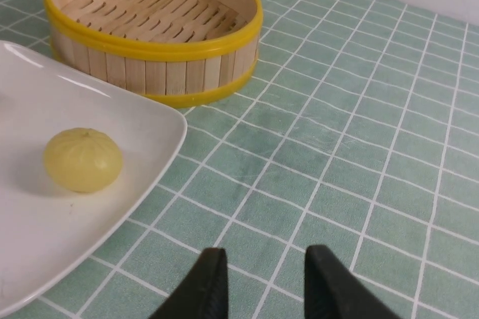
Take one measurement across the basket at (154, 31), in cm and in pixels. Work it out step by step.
True size ≈ 20.5 cm
Edge pixels: (50, 41), (258, 41)
Size in pixels = 258 - 50 = 208 px
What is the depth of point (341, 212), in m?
0.38
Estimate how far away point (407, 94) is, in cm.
52.5
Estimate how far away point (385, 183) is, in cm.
40.8
